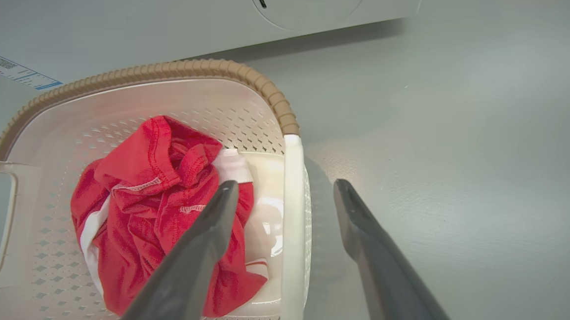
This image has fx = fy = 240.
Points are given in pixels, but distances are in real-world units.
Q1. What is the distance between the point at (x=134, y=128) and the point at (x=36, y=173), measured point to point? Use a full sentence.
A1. distance from the point at (x=134, y=128) to the point at (x=36, y=173) is roughly 3.9 in

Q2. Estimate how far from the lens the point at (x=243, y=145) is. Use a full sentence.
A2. Along the camera's viewing axis, the point at (x=243, y=145) is 10.3 in out.

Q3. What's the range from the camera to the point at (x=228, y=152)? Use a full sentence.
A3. The distance from the camera to the point at (x=228, y=152) is 10.1 in.

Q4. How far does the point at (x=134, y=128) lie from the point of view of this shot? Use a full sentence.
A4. From the lens, the point at (x=134, y=128) is about 10.2 in away.

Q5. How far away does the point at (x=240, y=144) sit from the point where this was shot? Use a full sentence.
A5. The z-distance from the camera to the point at (x=240, y=144) is 10.3 in.

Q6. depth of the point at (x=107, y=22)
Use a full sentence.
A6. The estimated depth of the point at (x=107, y=22) from the camera is 10.9 in.

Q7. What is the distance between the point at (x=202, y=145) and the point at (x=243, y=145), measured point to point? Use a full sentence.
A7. The point at (x=202, y=145) and the point at (x=243, y=145) sit about 1.8 in from each other.

